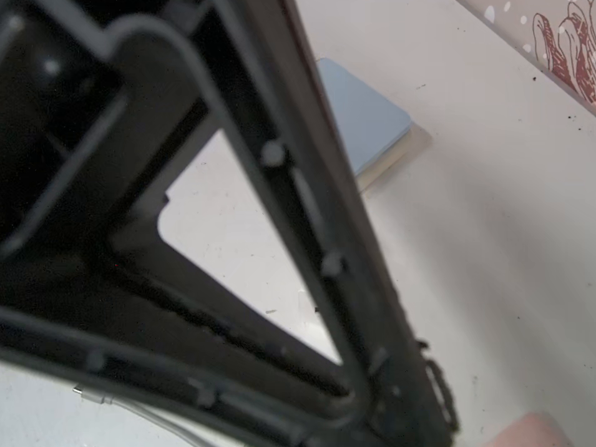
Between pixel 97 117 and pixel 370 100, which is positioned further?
pixel 370 100

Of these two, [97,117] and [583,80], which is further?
[583,80]

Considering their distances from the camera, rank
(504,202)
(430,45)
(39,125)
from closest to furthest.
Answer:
(39,125) < (504,202) < (430,45)

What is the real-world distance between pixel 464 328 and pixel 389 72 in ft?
0.97

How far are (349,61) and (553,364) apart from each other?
370 mm

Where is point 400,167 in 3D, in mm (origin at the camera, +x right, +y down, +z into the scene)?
(106, -52, 415)

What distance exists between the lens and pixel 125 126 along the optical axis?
58 mm

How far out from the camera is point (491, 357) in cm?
31.2

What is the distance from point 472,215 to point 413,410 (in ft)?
1.18

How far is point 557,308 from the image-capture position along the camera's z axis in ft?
1.08

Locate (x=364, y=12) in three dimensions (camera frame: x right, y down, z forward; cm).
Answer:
(9.1, -25.7, 55.1)

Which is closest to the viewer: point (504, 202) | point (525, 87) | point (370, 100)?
point (504, 202)

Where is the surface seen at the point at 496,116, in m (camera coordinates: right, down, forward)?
(0.224, -0.112, 0.449)

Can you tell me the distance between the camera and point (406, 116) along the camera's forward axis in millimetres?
402

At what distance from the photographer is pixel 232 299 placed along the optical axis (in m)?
0.08

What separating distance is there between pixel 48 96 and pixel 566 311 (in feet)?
1.26

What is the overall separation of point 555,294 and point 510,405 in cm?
10.5

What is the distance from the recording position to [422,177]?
40.6cm

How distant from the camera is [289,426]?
0.06 metres

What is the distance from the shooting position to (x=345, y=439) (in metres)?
0.06

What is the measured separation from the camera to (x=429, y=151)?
0.42 metres

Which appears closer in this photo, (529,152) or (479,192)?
(479,192)

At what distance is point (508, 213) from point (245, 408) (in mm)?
384
